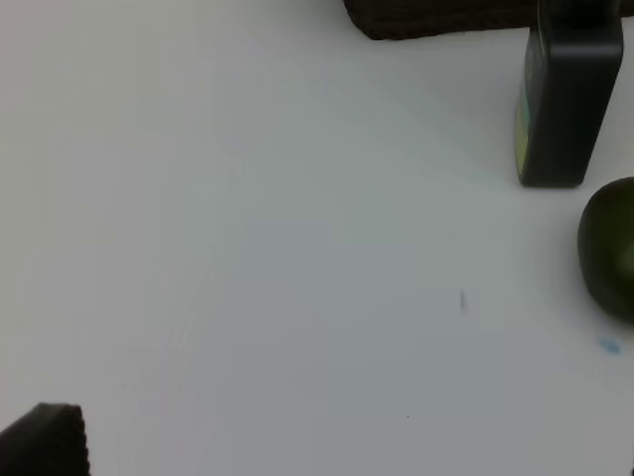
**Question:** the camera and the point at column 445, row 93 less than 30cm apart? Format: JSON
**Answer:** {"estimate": false}

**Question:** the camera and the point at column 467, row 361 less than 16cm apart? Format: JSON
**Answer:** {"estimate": false}

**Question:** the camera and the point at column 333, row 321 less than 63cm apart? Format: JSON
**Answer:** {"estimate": true}

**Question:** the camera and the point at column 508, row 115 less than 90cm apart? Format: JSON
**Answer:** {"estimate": true}

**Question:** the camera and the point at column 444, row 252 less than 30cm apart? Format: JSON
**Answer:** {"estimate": false}

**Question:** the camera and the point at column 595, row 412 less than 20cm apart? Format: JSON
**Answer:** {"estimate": false}

